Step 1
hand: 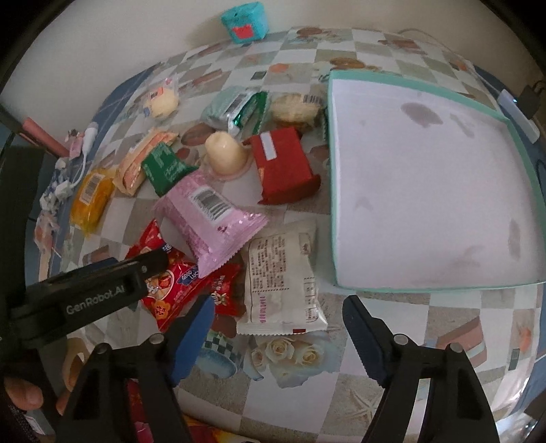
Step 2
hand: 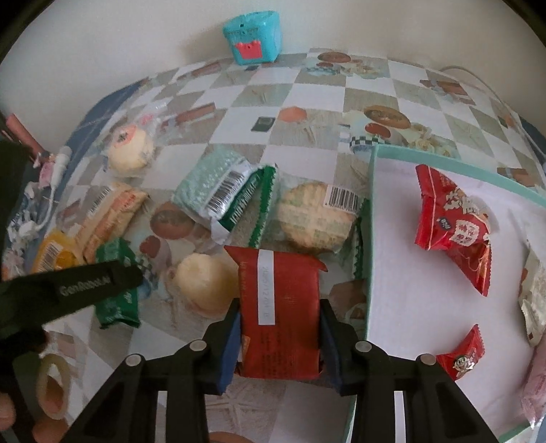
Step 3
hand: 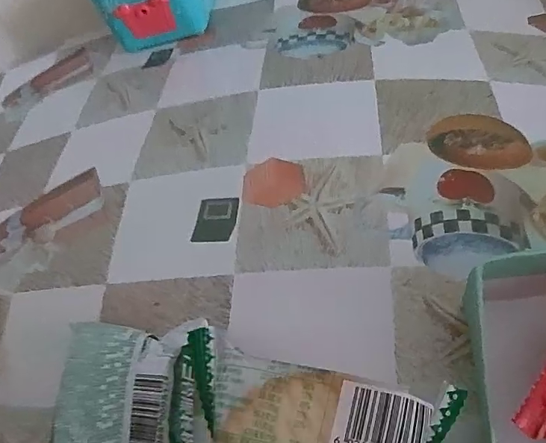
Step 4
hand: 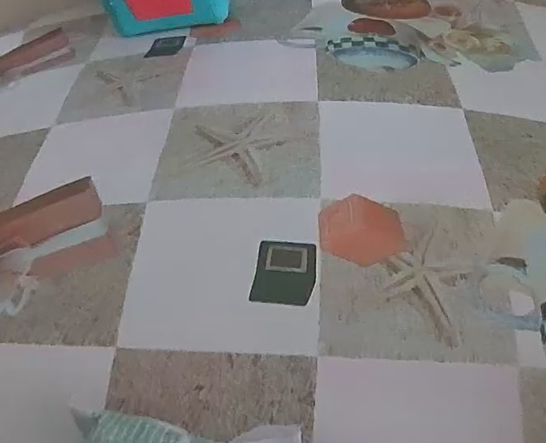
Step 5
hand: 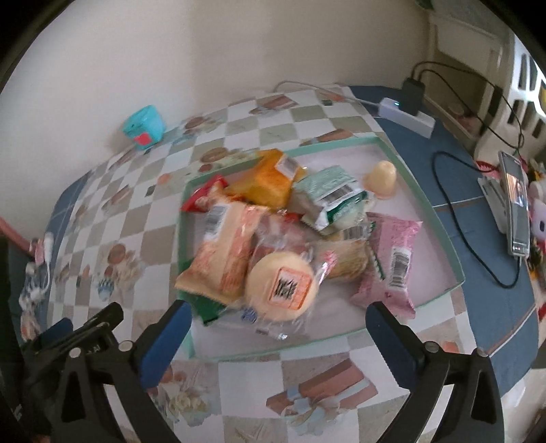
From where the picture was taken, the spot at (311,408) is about 0.15 metres away.
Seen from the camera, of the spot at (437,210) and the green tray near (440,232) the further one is the spot at (437,210).
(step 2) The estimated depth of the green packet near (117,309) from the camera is 0.13 metres.
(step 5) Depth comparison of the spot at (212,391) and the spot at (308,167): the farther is the spot at (308,167).
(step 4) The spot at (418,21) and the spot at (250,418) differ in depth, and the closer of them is the spot at (250,418).
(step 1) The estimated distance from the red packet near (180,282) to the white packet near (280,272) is 0.08 metres.
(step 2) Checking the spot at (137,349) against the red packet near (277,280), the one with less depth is the red packet near (277,280).
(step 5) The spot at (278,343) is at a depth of 0.19 metres.
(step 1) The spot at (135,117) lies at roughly 0.30 metres from the camera.
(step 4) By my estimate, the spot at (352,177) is 0.19 metres from the camera.
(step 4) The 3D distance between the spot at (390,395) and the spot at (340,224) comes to 0.07 metres.
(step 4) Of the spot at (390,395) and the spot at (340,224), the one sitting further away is the spot at (340,224).
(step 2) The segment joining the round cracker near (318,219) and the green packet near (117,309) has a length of 0.16 metres.
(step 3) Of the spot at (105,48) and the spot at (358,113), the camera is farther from the spot at (105,48).
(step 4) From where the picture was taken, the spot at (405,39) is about 0.26 metres away.
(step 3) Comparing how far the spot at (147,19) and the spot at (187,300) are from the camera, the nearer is the spot at (187,300).
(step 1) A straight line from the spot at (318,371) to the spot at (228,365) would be 0.07 metres long.
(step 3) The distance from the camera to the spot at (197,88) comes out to 0.29 metres.
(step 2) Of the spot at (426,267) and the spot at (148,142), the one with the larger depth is the spot at (148,142).
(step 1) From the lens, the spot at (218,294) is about 0.16 metres away.
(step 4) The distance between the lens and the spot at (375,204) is 0.18 metres.
